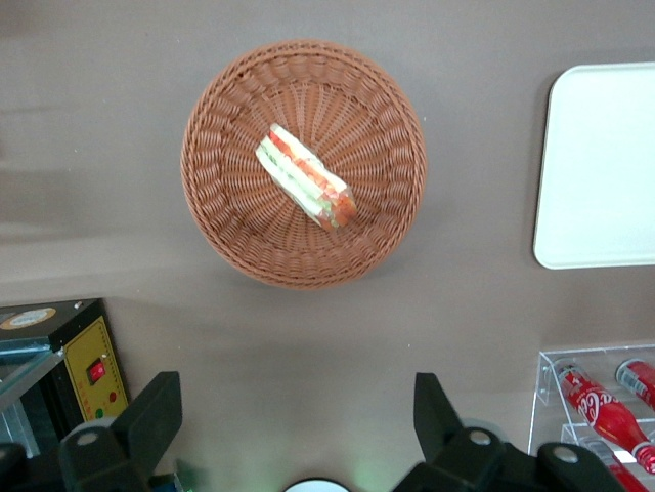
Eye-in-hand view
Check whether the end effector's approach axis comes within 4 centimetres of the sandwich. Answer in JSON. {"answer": false}
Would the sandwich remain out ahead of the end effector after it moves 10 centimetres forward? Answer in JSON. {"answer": true}
